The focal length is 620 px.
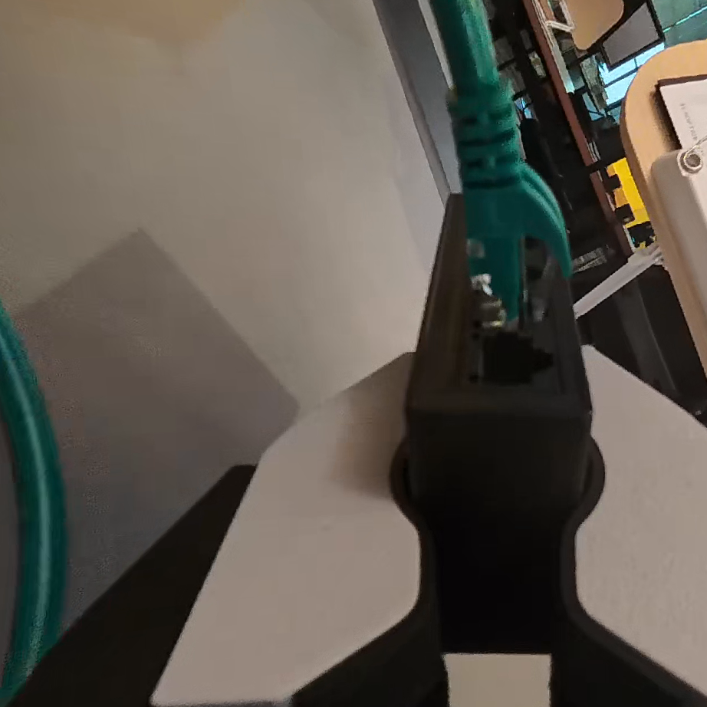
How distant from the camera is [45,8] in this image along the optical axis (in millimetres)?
170

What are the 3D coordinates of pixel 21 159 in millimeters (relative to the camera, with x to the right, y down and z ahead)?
(-62, -37, 146)

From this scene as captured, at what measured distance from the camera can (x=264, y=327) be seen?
0.187 metres

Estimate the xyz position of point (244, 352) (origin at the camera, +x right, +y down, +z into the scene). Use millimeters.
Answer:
(-26, 1, 175)

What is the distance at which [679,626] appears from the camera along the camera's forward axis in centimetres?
6.1

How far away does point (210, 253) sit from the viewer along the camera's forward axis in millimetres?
182

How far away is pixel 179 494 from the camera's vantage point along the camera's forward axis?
0.140 metres

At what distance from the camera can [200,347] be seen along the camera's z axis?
0.164 m

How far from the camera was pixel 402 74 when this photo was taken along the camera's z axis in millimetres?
411

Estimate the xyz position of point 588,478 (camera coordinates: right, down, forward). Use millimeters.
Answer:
(37, 20, 89)

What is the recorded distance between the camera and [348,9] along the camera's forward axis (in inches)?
14.33

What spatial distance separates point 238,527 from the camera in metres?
0.086
